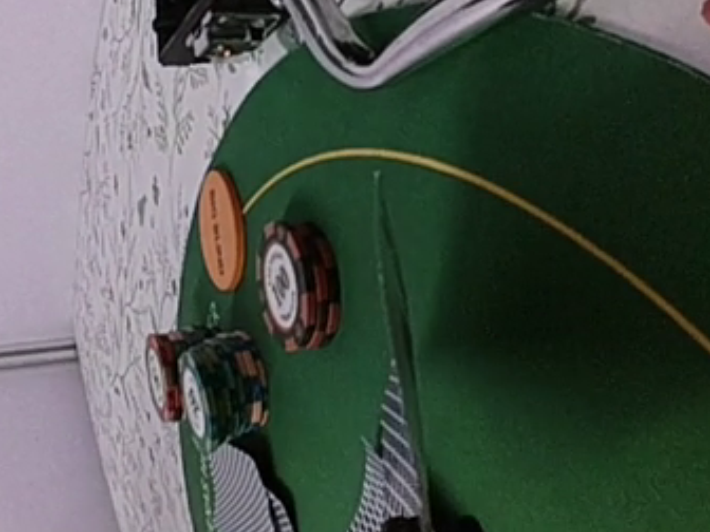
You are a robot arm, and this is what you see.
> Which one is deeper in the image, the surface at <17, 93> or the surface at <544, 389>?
The surface at <17, 93>.
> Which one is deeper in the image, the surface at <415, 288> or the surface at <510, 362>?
The surface at <415, 288>.
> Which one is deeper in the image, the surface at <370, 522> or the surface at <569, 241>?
The surface at <370, 522>.
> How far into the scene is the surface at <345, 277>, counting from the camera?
0.202 metres.
